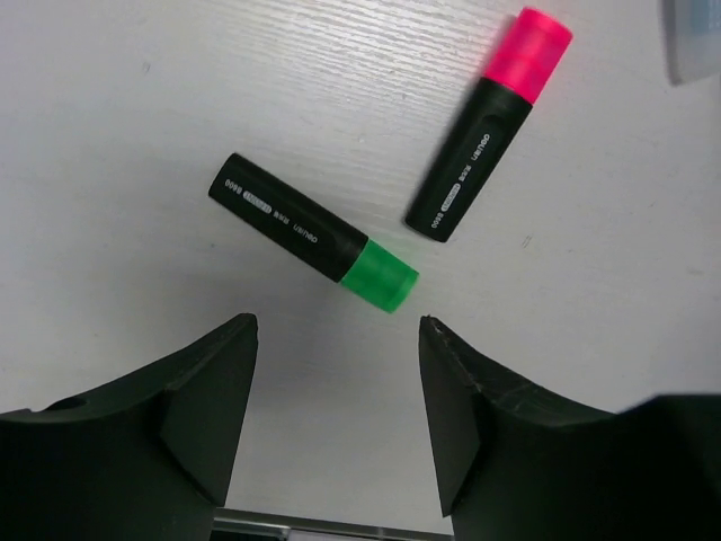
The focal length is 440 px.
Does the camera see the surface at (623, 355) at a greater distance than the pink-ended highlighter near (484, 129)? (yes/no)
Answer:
Yes.
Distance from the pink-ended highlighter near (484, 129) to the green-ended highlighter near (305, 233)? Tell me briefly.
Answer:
The distance is about 92 millimeters.
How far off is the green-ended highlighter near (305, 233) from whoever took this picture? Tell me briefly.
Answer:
Its depth is about 203 millimeters.
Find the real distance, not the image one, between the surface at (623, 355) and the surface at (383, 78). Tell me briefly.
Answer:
210 millimeters or so.
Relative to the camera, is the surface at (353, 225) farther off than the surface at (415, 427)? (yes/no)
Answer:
No.
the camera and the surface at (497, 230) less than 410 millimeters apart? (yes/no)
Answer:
Yes.
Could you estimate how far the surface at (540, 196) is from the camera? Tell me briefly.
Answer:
The surface at (540, 196) sits about 223 millimeters away.
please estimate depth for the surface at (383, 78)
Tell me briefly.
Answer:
Its depth is about 198 millimeters.
